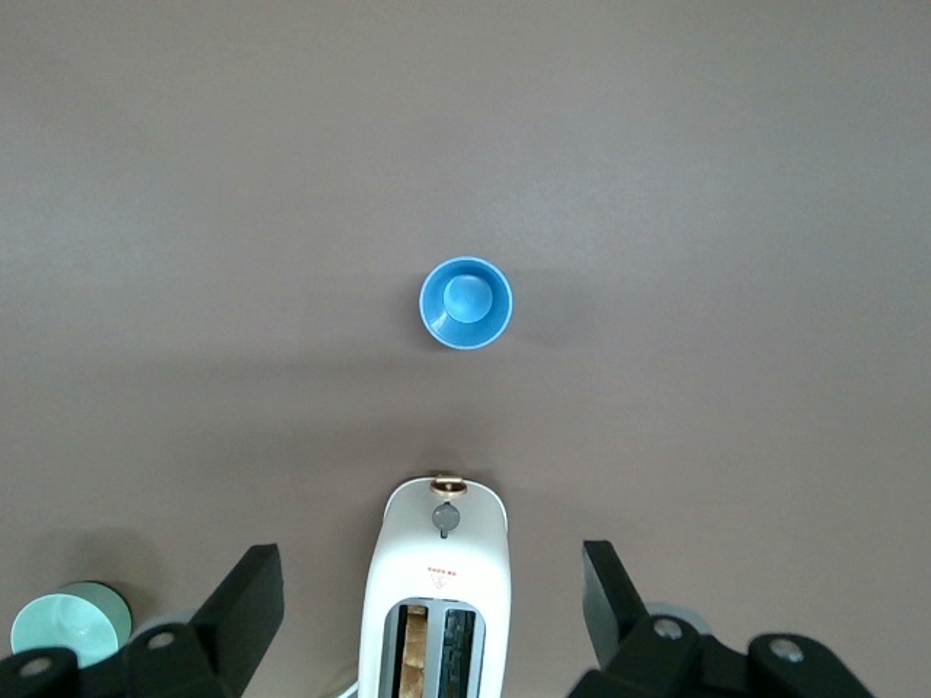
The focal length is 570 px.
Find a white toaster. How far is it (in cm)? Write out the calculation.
Pixel: (444, 582)
Edge pixels: (367, 583), (511, 594)
Size in the image = √((511 − 367)² + (594 − 583)²) = 144 px
Actual size ≈ 12.8 cm
Depth = focal length × actual size ÷ size in the image = 570 × 12.8 ÷ 144 = 50.7 cm
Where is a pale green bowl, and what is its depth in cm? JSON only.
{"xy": [66, 626], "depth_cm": 65.2}
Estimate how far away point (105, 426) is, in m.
0.642
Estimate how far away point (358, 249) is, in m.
0.605
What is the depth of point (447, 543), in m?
0.493
